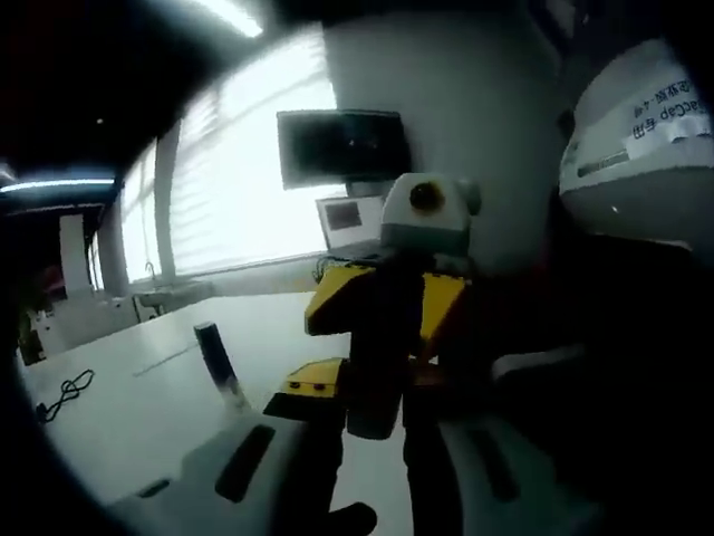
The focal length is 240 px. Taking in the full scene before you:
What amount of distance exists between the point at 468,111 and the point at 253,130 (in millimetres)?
1358

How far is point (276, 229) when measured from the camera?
4.511 feet

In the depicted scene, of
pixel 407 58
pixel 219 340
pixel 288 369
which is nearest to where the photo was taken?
pixel 219 340

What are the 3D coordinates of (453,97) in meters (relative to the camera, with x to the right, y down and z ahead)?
(0.446, -0.809, 0.933)

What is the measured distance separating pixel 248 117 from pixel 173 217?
1204 millimetres

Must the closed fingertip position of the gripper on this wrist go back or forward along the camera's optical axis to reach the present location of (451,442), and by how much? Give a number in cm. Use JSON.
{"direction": "back", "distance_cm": 7.7}

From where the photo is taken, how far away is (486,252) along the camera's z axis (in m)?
1.02

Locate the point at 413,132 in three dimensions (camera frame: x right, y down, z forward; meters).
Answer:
(0.237, -0.619, 1.032)

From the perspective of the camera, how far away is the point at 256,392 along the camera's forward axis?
11.43 inches

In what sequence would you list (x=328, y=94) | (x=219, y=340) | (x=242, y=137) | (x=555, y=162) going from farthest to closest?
(x=242, y=137) > (x=328, y=94) > (x=555, y=162) > (x=219, y=340)

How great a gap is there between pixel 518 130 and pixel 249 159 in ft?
5.34

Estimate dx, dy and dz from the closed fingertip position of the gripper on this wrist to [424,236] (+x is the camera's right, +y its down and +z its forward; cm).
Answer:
(4.9, -6.7, 5.7)

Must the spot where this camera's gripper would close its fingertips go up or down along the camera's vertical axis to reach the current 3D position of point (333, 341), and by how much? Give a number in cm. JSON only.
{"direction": "down", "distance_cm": 11.9}

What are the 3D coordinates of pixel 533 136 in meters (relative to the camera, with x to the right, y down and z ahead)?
(0.839, -0.602, 0.835)

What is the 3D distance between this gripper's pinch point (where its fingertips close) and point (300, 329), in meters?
0.47

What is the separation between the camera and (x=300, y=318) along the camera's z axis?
63.3 cm

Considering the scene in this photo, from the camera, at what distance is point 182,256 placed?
1.68m

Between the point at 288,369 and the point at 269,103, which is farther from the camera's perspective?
the point at 269,103

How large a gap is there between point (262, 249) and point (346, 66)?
1.29 metres

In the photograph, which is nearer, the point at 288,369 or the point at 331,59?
the point at 288,369

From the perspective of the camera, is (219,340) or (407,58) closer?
(219,340)

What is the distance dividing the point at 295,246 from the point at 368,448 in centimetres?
127.8

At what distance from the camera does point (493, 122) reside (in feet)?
2.92

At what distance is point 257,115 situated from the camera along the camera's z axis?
1317 mm

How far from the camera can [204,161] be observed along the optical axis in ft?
4.87

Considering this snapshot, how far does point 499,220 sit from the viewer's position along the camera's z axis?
973 mm

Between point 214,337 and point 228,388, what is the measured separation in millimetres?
73
